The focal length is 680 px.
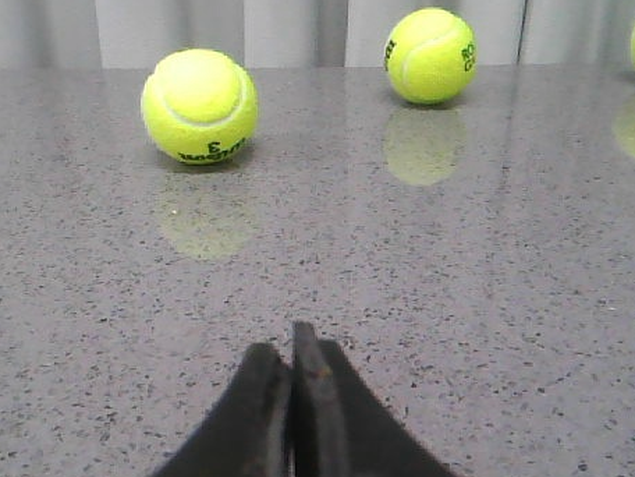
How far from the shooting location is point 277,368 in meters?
0.110

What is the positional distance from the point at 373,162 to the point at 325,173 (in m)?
0.034

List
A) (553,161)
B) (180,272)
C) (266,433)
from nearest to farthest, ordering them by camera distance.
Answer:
(266,433) → (180,272) → (553,161)

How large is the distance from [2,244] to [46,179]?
8.0 cm

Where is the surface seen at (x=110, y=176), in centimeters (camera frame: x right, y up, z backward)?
(-11.9, 3.6, -38.8)

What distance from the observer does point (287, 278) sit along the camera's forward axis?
0.941ft

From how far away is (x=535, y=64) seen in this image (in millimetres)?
621

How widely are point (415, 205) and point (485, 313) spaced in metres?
0.101

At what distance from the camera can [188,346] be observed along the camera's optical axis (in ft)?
0.801

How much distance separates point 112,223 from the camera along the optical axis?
1.092 feet

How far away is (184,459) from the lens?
8.0 cm

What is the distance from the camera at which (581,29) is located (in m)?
0.628

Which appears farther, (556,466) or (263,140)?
(263,140)

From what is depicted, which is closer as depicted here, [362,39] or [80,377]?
[80,377]

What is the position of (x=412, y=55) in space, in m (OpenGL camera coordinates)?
(0.066, 0.128, -0.479)

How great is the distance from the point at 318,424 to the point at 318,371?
15mm

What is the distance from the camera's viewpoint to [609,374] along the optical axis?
0.231 meters

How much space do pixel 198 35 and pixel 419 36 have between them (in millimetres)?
244

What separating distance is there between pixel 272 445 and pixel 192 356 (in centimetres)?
15.8

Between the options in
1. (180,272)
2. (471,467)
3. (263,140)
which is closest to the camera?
(471,467)

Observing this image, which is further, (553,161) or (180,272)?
(553,161)

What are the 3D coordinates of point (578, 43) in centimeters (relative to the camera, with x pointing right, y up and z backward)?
(23.7, 17.7, -63.3)

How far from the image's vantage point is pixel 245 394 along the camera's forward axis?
9.9cm
